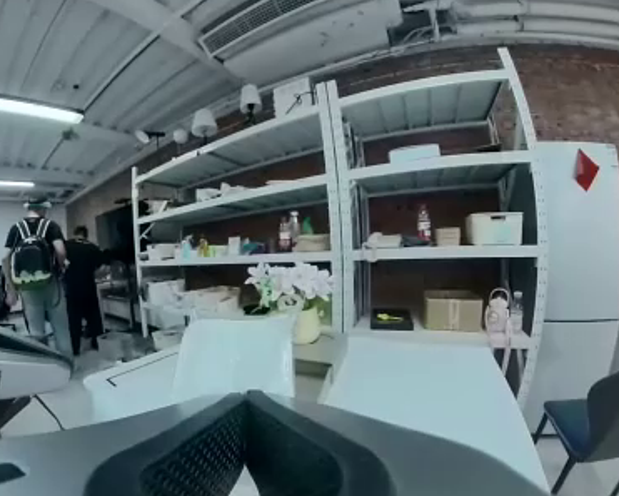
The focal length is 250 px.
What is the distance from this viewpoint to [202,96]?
2.544 meters

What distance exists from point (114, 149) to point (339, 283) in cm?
417.2

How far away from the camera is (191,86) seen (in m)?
2.308

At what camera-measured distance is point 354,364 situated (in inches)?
21.94

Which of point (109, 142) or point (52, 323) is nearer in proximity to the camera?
point (52, 323)

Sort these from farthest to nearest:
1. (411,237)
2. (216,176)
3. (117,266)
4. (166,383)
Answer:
1. (117,266)
2. (216,176)
3. (411,237)
4. (166,383)

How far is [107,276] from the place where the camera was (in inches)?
114.10

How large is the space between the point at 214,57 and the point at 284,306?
7.142ft

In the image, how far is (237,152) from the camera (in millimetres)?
1905

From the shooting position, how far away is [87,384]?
357mm

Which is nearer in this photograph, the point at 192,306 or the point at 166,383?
the point at 166,383

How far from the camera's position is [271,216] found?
7.402ft

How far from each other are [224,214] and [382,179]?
146.4cm

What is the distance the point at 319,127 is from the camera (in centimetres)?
168.1

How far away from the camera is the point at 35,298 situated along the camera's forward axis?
1.328 metres

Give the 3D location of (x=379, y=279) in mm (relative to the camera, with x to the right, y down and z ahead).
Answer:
(537, 235, 1949)

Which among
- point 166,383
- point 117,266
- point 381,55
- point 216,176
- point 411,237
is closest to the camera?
point 166,383

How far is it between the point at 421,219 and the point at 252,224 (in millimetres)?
1489

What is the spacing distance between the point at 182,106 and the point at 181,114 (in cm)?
14.9

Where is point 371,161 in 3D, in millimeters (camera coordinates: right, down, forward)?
(486, -664, 1956)

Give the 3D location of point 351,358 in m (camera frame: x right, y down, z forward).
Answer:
(0.109, 0.264, 0.593)

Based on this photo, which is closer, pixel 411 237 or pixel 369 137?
pixel 411 237

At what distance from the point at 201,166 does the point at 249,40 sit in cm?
109.8
